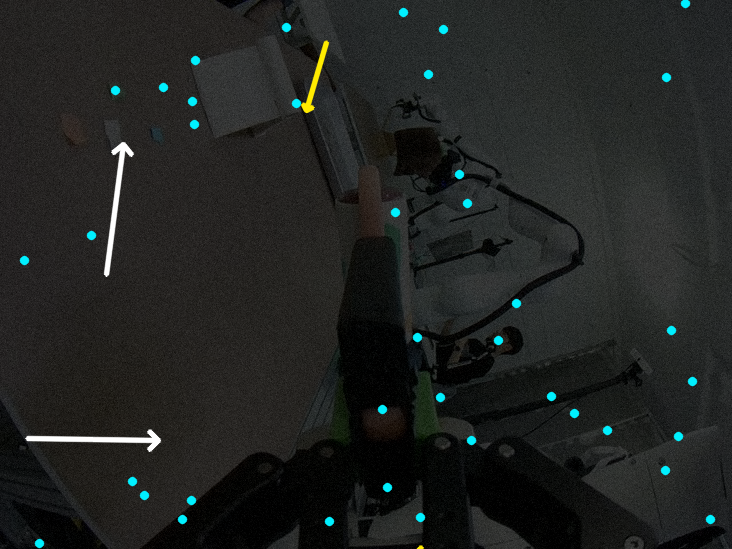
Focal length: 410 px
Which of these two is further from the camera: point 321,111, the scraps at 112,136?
point 321,111
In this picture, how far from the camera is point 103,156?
0.257 metres
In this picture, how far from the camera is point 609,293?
4.029 metres
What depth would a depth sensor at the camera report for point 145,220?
0.298 metres
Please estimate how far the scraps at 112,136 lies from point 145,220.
0.076 metres
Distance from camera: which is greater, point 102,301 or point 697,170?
point 697,170
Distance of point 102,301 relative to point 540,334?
4.593 metres
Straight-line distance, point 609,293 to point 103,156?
4.683 metres
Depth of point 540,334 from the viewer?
4.337 metres
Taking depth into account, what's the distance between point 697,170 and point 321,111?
2.510 metres
